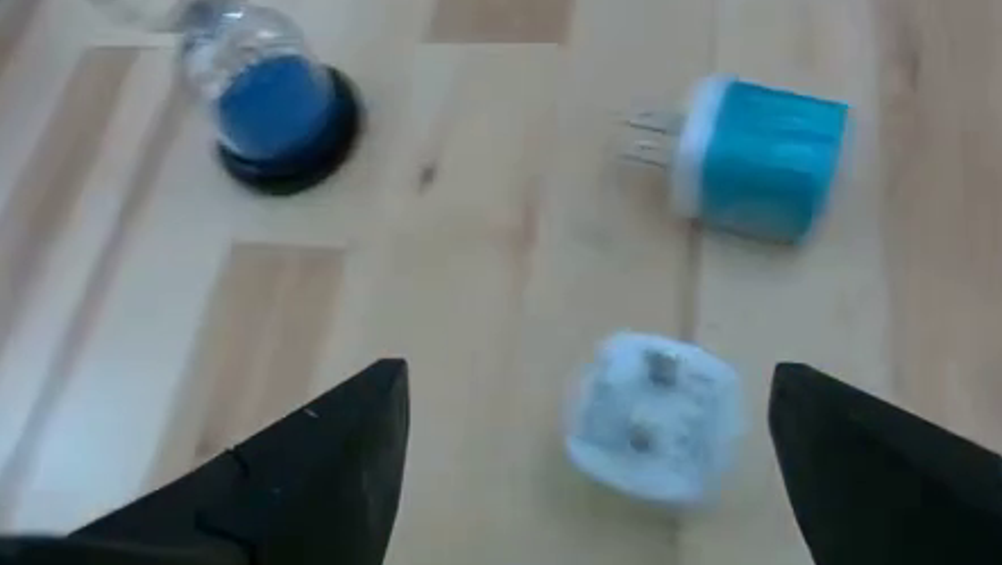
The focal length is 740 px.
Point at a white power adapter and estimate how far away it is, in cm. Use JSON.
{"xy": [654, 425], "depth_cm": 13.3}
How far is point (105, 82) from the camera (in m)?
0.255
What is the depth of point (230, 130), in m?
0.206
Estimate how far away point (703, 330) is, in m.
0.177
